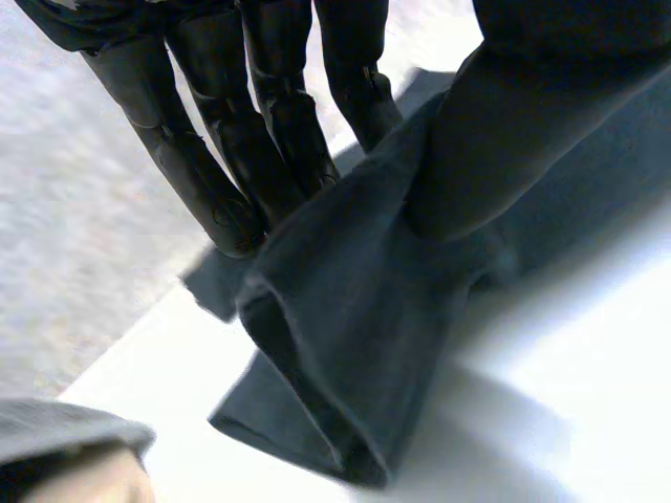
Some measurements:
Next, the distance between the surface at (42, 332) and the surface at (100, 168).
A) 4.2 inches
B) 8.5 inches
B)
the depth at the surface at (39, 354)?
A) 5.1 inches
B) 8.0 inches
C) 19.8 inches
D) 12.6 inches
C)
What's the camera's distance to the surface at (42, 332)?
A) 10.3 inches
B) 19.7 inches
C) 37.9 inches
B)
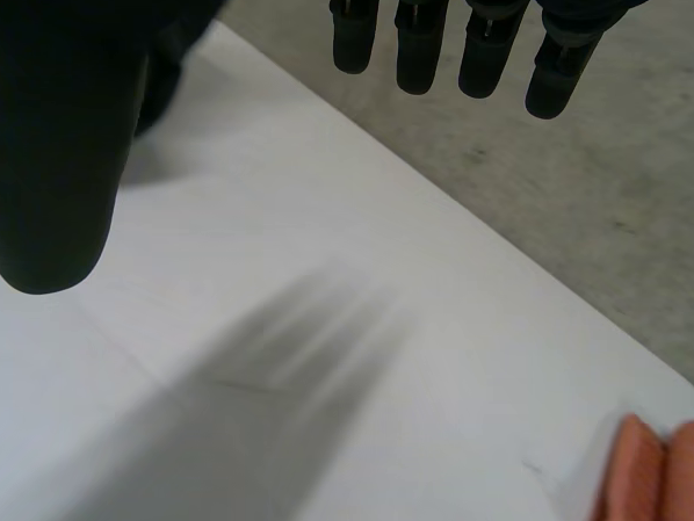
Next, the distance between the surface at (333, 514) and the surface at (369, 236).
A) 10.5 inches
B) 17.3 inches
A)
the depth at the surface at (369, 236)?
A) 9.9 inches
B) 17.6 inches
C) 31.4 inches
D) 5.6 inches
B)
What's the camera's distance to the surface at (333, 514)?
A) 5.9 inches
B) 9.0 inches
B)
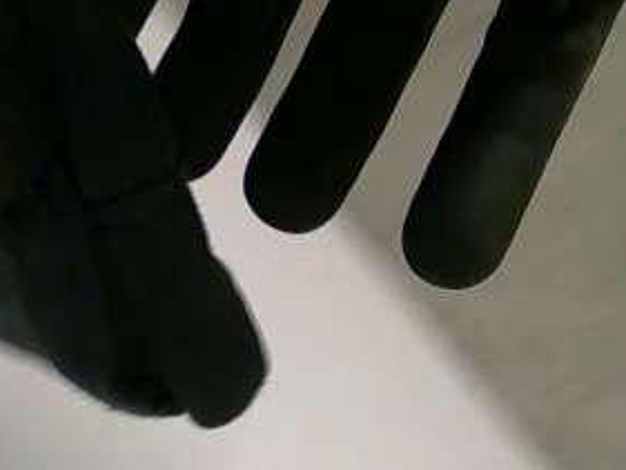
Next, the distance between the surface at (457, 446) and the surface at (21, 433).
A) 31.2 inches
B) 3.0 inches
C) 6.6 inches
D) 14.4 inches
D)
the depth at the surface at (30, 375)?
A) 8.1 inches
B) 12.4 inches
C) 3.5 inches
D) 5.3 inches
B)
What's the camera's distance to the surface at (194, 459)?
A) 6.5 inches
B) 14.1 inches
B)
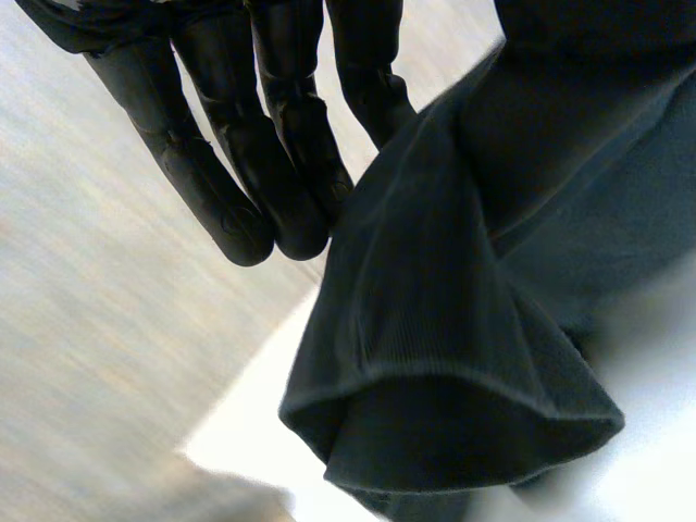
Next, the distance between the surface at (17, 92) and the surface at (252, 278).
A) 26.9 inches
B) 8.2 inches
C) 14.9 inches
D) 4.5 inches
C)
the depth at the surface at (101, 460)?
A) 42.0 inches
B) 22.9 inches
C) 12.5 inches
B)
What's the camera's distance to the surface at (181, 430)?
A) 24.9 inches
B) 11.9 inches
C) 5.7 inches
D) 2.7 inches
A)
